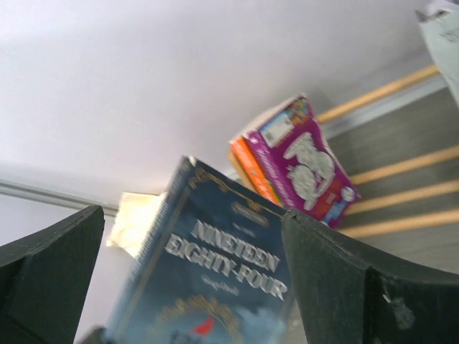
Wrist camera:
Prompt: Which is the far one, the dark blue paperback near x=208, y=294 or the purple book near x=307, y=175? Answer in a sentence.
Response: Depth comparison of the dark blue paperback near x=208, y=294 and the purple book near x=307, y=175: the farther is the purple book.

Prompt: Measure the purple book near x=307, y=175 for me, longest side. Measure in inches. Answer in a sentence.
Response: The span of the purple book near x=307, y=175 along its longest direction is 7.9 inches.

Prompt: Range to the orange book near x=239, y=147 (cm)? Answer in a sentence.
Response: The orange book near x=239, y=147 lies at roughly 43.8 centimetres from the camera.

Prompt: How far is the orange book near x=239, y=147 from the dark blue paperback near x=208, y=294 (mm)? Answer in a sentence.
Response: The distance from the orange book near x=239, y=147 to the dark blue paperback near x=208, y=294 is 236 millimetres.

